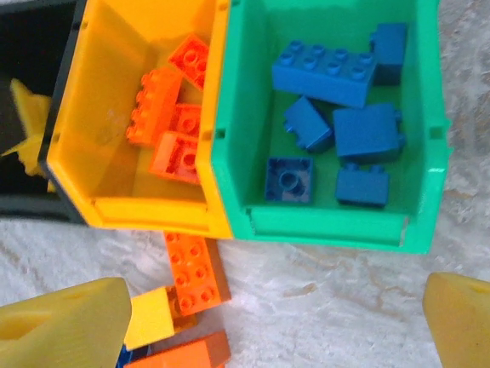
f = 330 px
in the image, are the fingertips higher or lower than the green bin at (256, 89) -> lower
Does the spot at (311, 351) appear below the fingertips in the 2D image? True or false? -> true
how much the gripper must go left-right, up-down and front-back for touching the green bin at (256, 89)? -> 1.2cm left; 2.3cm up; 15.6cm forward
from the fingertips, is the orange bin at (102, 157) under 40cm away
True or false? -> true
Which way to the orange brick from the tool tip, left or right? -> left
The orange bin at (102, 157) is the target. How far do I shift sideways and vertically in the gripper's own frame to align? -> 12.9cm left; 2.9cm down
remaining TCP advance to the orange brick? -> approximately 11.1cm
